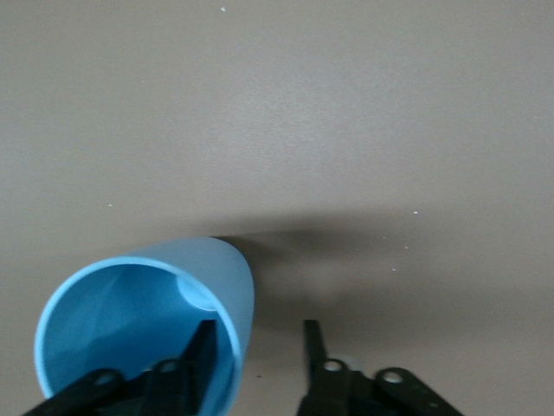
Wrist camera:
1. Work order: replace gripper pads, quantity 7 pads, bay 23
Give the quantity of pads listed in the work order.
7 pads
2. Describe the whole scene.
A light blue cup lies on its side on a plain, smooth surface, with its open end facing the camera. Two black gripper fingers reach in from the bottom edge, one of them in front of the cup's opening. A soft shadow falls to the right of the cup, and a few tiny white specks are scattered about.
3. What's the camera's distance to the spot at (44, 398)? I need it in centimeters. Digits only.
20.6
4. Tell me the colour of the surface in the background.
The surface is grey.
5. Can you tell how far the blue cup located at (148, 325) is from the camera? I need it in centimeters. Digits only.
16.3
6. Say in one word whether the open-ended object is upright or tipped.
Tipped
